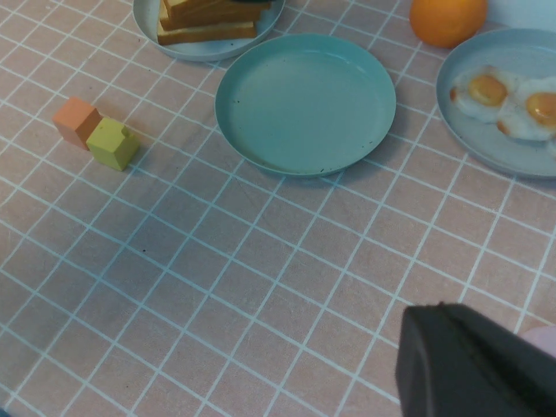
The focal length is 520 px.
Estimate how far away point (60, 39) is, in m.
0.67
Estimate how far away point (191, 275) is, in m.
0.49
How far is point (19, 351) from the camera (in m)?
0.47
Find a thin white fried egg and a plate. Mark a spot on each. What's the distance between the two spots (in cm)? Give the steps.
Thin white fried egg: at (485, 84), depth ≈ 55.4 cm
Plate: at (307, 94), depth ≈ 58.2 cm
Difference in the image plane ≈ 18.2 cm
Depth difference = 58.2 - 55.4 = 2.8 cm
Straight-line distance = sqrt(difference in the image plane^2 + depth difference^2) = sqrt(18.2^2 + 2.8^2) = 18.4 cm
